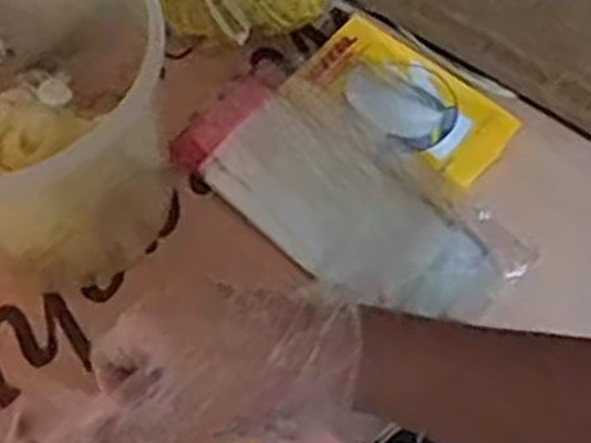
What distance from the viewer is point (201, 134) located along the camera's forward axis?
0.91 m

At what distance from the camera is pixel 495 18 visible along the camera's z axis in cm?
89.7

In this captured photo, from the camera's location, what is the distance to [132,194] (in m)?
0.90

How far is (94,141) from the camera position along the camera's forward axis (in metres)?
0.77

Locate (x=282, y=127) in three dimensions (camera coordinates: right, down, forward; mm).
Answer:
(-12, -89, 909)

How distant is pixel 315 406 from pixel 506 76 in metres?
0.56

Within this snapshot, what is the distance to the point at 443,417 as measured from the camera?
461 millimetres

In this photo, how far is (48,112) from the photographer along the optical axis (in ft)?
2.87

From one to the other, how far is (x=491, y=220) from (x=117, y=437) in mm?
498

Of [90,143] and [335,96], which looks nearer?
[90,143]

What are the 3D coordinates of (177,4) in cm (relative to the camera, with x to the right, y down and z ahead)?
(-11.7, -21.7, 96.2)

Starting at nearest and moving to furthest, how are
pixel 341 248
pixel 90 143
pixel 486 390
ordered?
pixel 486 390 < pixel 90 143 < pixel 341 248

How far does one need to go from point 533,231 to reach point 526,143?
9.5 centimetres

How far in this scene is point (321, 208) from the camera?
0.88m

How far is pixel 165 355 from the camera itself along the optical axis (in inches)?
19.13

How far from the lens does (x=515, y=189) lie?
90.8 centimetres

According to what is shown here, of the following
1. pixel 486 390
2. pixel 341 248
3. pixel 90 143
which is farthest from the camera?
pixel 341 248

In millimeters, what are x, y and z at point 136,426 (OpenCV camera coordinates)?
(-75, 97, 479)

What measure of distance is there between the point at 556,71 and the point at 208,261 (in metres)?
0.37

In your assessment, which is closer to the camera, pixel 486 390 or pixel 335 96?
pixel 486 390

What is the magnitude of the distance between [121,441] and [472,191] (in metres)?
0.50

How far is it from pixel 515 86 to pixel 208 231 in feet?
1.08

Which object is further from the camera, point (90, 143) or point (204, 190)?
point (204, 190)
